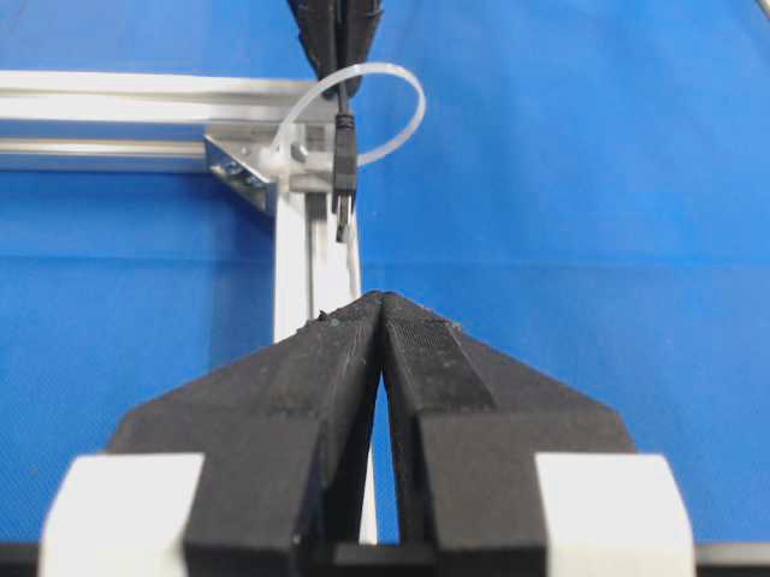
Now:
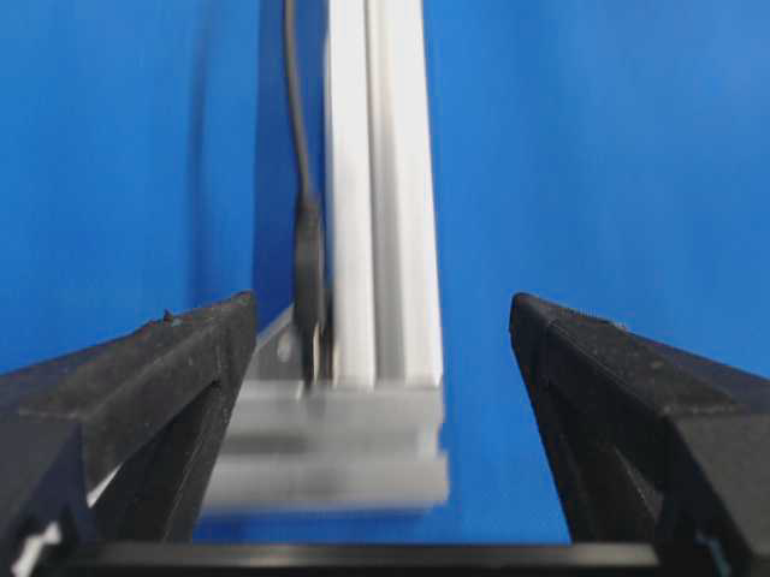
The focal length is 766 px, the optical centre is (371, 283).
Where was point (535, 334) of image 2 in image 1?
on the gripper
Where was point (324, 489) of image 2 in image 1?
out of view
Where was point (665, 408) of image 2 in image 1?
on the gripper
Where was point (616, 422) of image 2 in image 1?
on the gripper
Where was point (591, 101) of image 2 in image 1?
out of view
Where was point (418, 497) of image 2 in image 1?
out of view
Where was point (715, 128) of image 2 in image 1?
out of view
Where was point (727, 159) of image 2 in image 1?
out of view
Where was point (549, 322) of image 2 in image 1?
on the gripper
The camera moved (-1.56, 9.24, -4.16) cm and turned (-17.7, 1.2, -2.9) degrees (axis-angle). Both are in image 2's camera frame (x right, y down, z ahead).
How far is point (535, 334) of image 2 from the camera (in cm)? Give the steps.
In image 1: it moves with the camera, so can't triangulate
Depth by eye ≈ 13.7 cm
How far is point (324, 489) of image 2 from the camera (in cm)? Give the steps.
In image 1: out of view, so can't triangulate
Depth by eye ≈ 20.2 cm
